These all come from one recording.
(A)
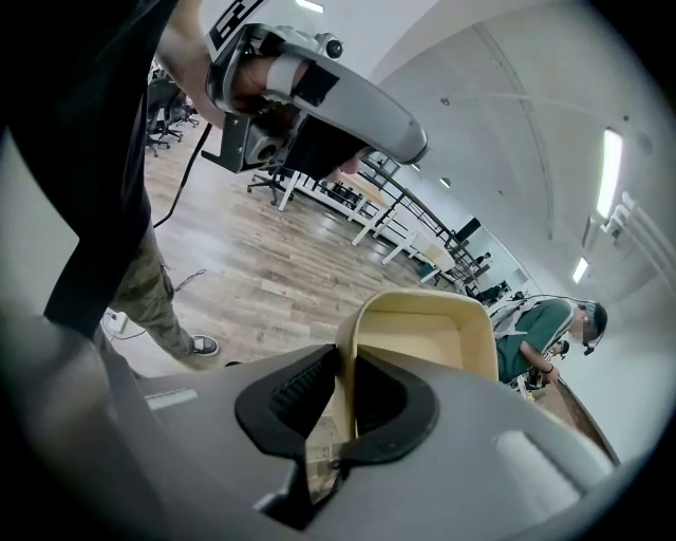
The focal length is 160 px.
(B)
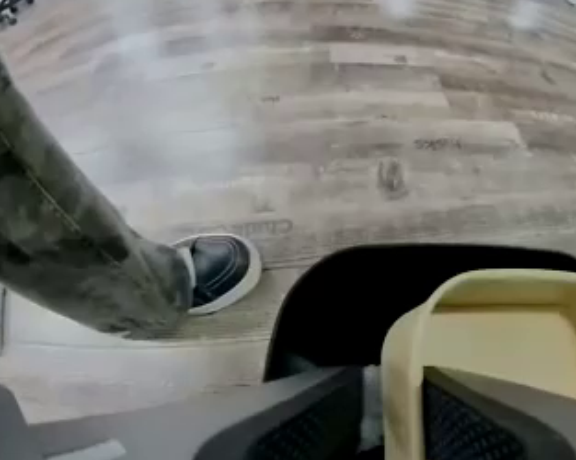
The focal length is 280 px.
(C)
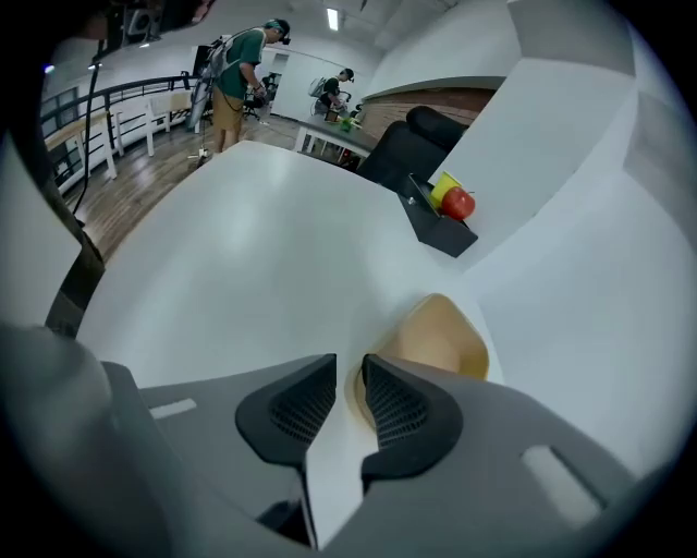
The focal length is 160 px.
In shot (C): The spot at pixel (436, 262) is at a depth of 0.36 metres.
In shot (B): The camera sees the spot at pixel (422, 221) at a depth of 0.43 metres.
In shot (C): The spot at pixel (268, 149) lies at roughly 0.36 metres from the camera.
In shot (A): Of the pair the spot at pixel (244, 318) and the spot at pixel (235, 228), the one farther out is the spot at pixel (235, 228).
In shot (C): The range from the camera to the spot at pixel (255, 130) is 2.46 metres.
